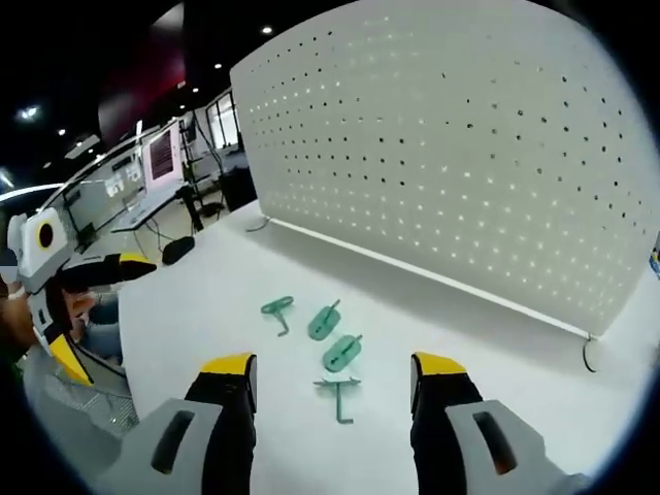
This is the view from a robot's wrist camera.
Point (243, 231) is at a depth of four hundred seventy-three millimetres.
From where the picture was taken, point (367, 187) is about two hundred seventy-six millimetres away.
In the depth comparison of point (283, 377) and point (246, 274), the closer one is point (283, 377).
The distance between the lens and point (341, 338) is two hundred twenty-two millimetres.
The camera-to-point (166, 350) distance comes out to two hundred twenty-five millimetres.
